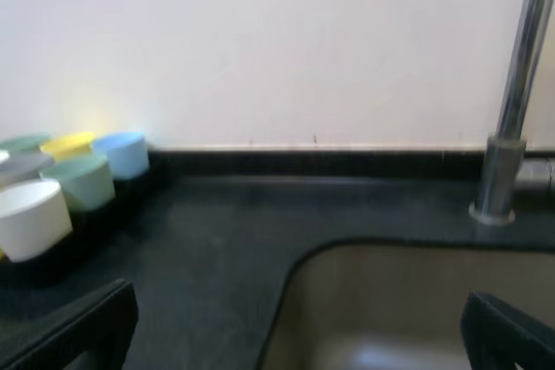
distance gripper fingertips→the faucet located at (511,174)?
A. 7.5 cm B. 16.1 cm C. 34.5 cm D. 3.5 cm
C. 34.5 cm

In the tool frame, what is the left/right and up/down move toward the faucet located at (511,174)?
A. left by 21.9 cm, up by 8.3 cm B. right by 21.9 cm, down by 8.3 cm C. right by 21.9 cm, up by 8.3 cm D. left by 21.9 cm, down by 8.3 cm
B. right by 21.9 cm, down by 8.3 cm

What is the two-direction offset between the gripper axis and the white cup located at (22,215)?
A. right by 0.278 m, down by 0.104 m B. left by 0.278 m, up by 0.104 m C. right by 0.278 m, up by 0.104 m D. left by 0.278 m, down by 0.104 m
D. left by 0.278 m, down by 0.104 m

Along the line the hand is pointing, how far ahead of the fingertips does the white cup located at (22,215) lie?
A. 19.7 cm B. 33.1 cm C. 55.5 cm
A. 19.7 cm

